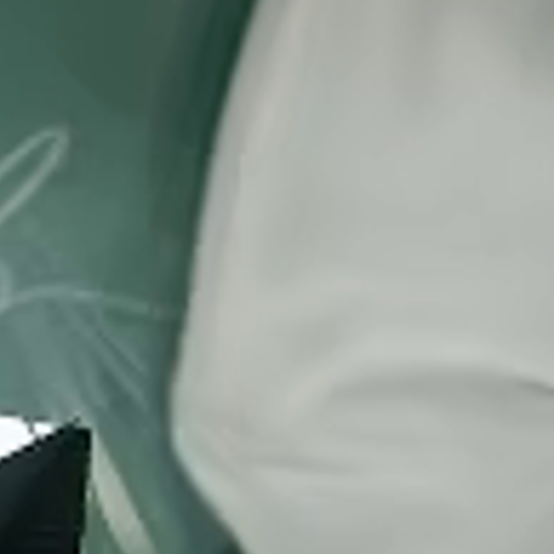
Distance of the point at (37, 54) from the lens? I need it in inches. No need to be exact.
8 in.

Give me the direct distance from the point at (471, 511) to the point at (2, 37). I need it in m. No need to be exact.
0.18 m.

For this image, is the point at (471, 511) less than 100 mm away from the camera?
No.

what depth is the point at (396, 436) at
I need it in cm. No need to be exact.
30 cm.

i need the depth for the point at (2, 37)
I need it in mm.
199 mm.

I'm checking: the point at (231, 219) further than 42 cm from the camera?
No.

